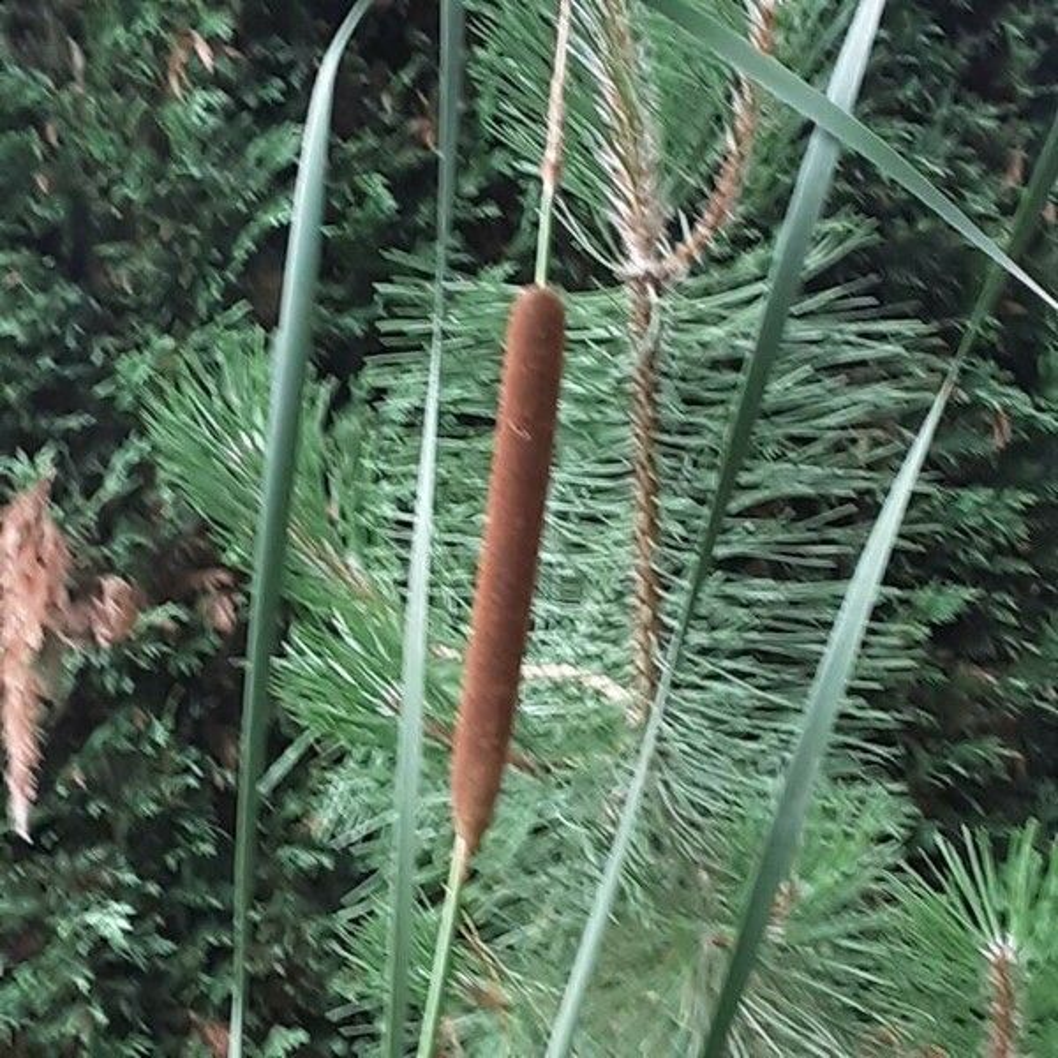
[INFO] the long narrow leaf @ (820, 723) depth estimate: 58 cm
[INFO] point (524, 339) depth estimate: 71 cm
[INFO] the plant stem @ (543, 233) depth estimate: 74 cm
[INFO] point (635, 369) depth estimate: 97 cm
[INFO] point (685, 445) depth estimate: 104 cm
[INFO] point (554, 764) depth estimate: 102 cm
[INFO] d(the plant stem @ (543, 233), point (524, 339)): 5 cm
